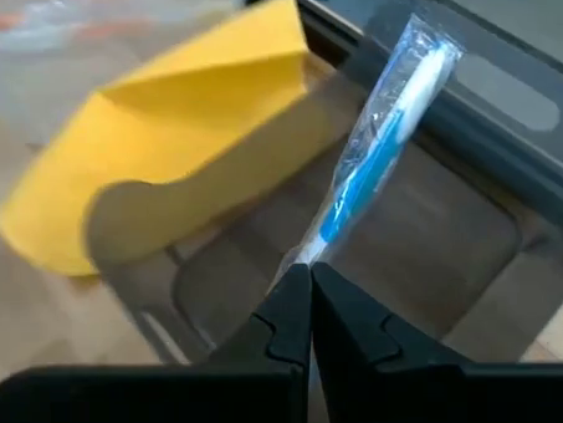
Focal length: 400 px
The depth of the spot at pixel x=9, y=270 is 0.217 m.
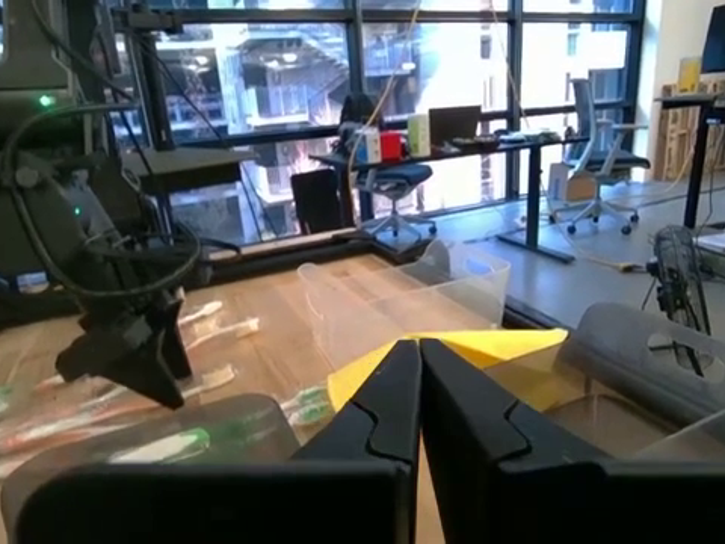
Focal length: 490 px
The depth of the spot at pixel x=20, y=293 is 0.659 m.
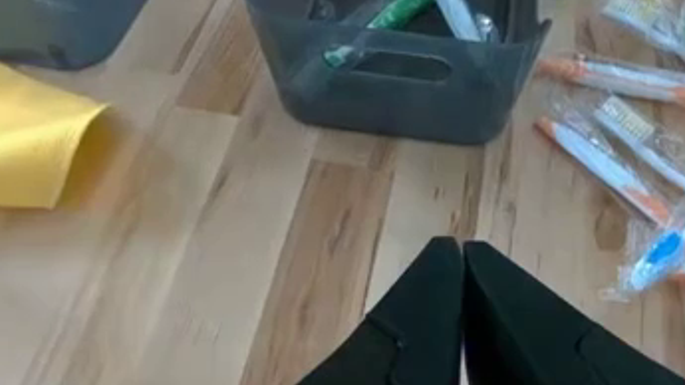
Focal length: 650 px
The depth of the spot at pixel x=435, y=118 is 0.321 m.
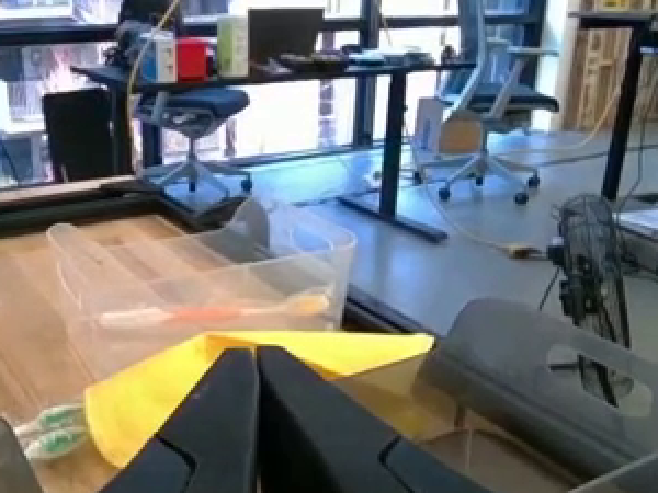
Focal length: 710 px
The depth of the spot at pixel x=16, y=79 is 3.339 m.
